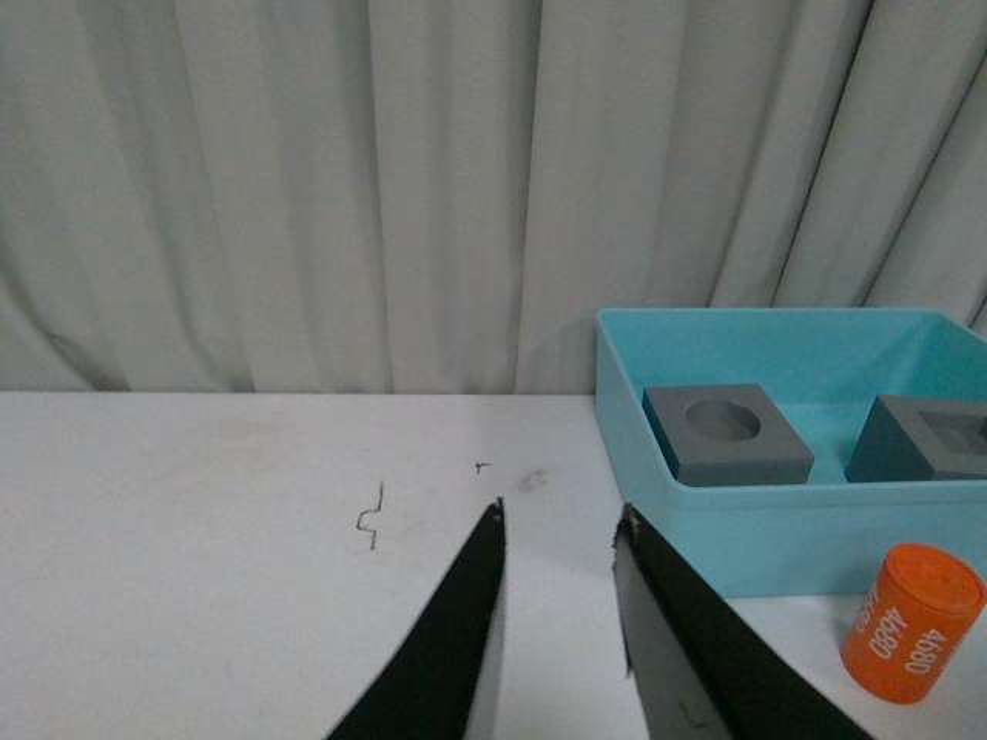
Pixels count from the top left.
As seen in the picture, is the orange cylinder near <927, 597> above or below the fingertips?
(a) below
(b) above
(a) below
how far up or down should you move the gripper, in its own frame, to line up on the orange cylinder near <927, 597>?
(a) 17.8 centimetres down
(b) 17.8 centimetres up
(a) 17.8 centimetres down
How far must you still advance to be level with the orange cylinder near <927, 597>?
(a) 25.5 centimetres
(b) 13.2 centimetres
(b) 13.2 centimetres
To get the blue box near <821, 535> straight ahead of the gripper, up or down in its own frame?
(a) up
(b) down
(b) down
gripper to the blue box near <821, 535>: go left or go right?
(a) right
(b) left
(a) right
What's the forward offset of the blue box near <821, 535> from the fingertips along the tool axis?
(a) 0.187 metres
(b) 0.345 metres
(a) 0.187 metres
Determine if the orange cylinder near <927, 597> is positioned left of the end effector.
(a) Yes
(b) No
(b) No
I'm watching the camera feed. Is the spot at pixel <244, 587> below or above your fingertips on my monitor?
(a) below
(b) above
(a) below
